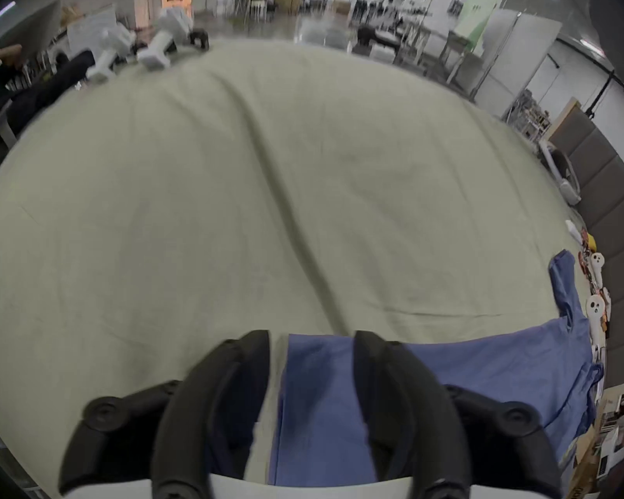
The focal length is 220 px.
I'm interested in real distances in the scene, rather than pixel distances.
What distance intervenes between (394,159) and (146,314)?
301 millimetres

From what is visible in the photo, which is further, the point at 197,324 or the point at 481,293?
the point at 481,293

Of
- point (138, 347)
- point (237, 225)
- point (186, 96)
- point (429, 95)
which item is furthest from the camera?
point (429, 95)

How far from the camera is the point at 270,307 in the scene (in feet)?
0.48

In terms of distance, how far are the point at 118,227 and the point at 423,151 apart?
0.38 m

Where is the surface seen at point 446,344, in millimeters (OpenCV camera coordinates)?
(110, 80, 151)

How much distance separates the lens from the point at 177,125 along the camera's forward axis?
0.22 metres

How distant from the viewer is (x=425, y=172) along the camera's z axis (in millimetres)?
252

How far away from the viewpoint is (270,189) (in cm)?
19.2

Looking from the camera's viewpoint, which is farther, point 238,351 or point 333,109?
point 333,109

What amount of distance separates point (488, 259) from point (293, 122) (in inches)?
11.59

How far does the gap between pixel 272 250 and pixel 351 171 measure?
4.89 inches

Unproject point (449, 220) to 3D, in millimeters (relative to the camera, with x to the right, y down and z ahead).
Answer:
(157, -32, 220)

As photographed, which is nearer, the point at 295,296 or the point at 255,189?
the point at 295,296

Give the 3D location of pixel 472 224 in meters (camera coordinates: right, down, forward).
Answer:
(0.199, -0.029, 0.227)

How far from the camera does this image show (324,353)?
13.7 centimetres

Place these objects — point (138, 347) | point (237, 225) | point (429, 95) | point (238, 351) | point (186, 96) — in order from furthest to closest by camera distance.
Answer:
point (429, 95) > point (186, 96) > point (237, 225) > point (138, 347) > point (238, 351)

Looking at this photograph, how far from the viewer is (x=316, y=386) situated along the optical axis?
12.5 cm

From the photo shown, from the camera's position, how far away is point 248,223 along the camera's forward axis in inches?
6.80

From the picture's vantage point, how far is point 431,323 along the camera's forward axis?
0.533 feet

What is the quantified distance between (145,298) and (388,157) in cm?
29.1

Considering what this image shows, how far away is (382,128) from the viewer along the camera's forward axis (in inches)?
11.16

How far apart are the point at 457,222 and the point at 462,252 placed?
0.04m
